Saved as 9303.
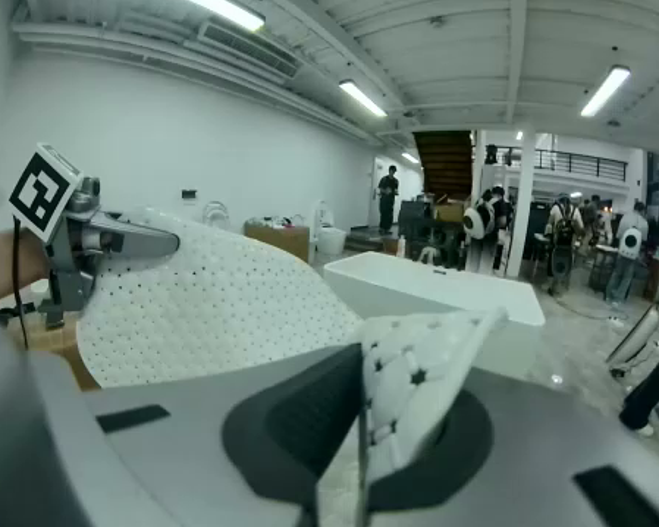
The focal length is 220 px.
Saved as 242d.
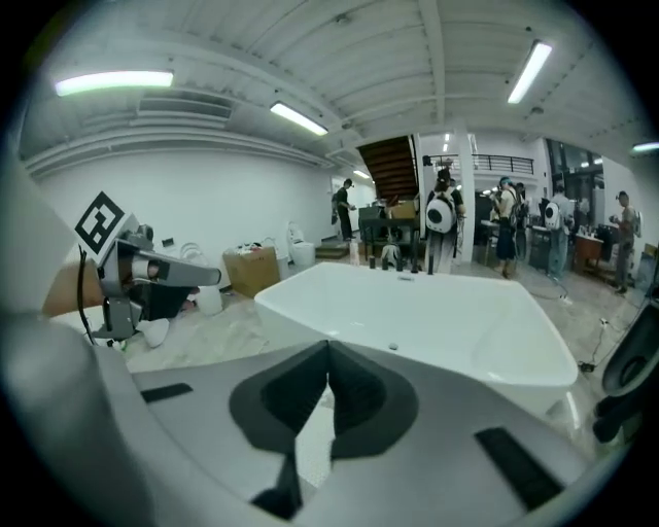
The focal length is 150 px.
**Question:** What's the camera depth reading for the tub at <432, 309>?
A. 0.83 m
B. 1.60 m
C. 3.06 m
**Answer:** A

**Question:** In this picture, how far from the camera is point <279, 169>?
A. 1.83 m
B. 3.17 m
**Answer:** B

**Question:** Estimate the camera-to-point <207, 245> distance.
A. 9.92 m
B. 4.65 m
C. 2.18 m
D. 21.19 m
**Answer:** C

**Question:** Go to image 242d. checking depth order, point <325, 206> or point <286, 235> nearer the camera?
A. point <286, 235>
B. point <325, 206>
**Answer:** A

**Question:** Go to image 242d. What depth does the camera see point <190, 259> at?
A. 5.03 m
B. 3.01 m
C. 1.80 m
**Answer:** C

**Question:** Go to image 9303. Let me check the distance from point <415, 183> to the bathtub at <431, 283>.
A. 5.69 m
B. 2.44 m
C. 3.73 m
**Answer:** A

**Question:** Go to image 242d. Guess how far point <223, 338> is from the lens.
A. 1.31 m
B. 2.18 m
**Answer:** A

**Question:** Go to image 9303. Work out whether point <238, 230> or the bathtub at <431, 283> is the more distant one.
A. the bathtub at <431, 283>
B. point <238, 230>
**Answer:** B

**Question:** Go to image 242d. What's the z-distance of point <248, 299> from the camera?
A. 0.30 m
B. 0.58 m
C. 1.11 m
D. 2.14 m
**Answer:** D

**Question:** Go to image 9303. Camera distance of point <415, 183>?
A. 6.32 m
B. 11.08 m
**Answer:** A

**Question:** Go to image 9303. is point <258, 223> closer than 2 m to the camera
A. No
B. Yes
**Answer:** A

